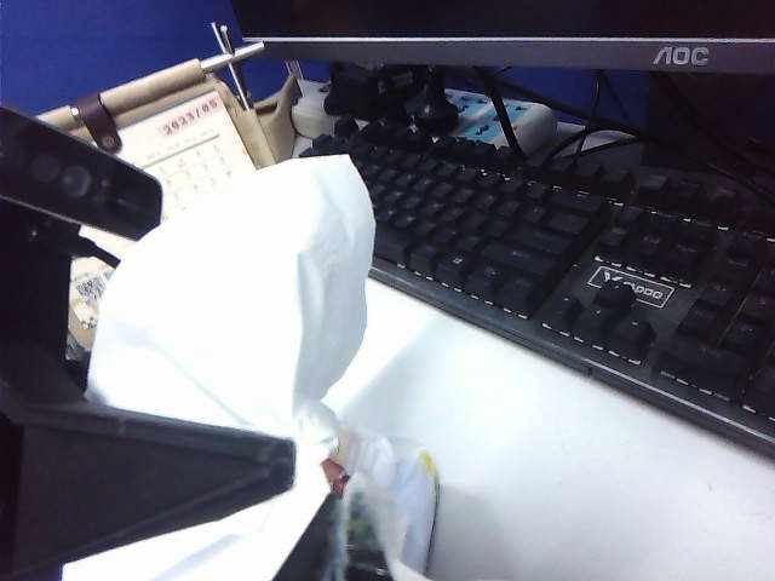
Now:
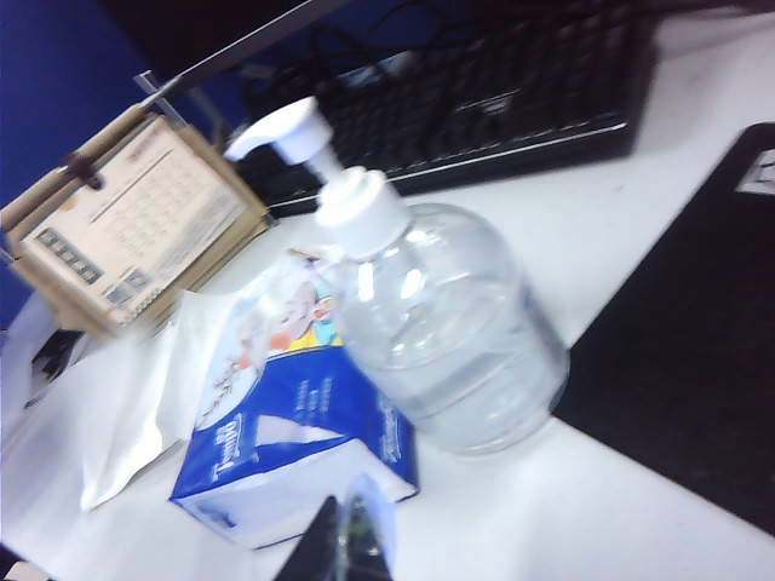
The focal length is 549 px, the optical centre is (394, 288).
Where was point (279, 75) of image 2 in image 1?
[383, 68]
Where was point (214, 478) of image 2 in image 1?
out of view
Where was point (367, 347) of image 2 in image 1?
out of view
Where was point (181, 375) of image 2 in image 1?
hidden
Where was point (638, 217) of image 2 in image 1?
out of view
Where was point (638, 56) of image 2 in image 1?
out of view
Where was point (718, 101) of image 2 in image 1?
out of view
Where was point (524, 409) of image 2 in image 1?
out of view
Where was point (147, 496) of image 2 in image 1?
out of view
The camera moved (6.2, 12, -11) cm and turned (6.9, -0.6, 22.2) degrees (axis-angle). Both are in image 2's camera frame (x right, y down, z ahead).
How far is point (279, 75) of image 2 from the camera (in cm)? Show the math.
In image 1: (383, 68)
Lens distortion: small
Corrected for the turn = (383, 68) rotated by (-6.9, 0.6, -22.2) degrees = (322, 158)
Disparity in y = 158 - 75 = 83 px
Pixels from centre = 158 - 288 = -130 px
Depth = (focal length · move down - pixels from centre · move ahead) / disparity = (549 · 12 - (-130) · (-11)) / 83 = (6588 - 1430) / 83 = 5158 / 83 = 62.1 cm
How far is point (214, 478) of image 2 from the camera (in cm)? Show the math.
In image 1: out of view, so can't triangulate
Depth ≈ 24.8 cm
